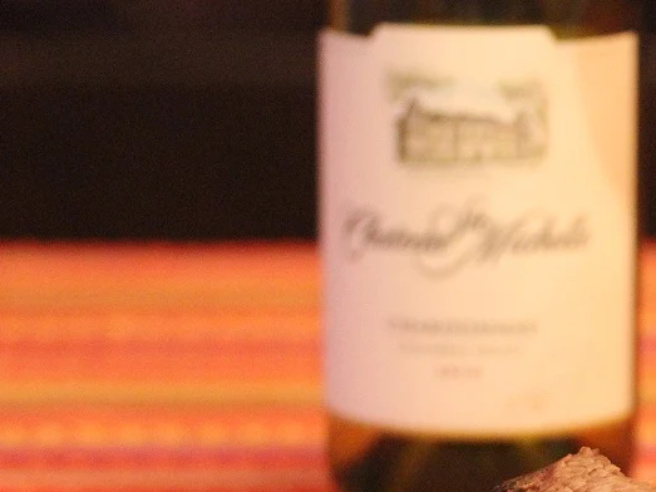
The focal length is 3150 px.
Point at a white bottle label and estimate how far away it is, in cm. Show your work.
Location: (481, 230)
Edge pixels: (473, 28), (487, 434)
Span in the image = sqrt((487 - 473)^2 + (434 - 28)^2) = 406 px
Real span: about 10.1 cm
Distance from the camera = focal length * real span / span in the image = 3150 * 10.1 / 406 = 78.4 cm
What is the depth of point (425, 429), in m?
0.794
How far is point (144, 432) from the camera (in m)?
0.912
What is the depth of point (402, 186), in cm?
77.0
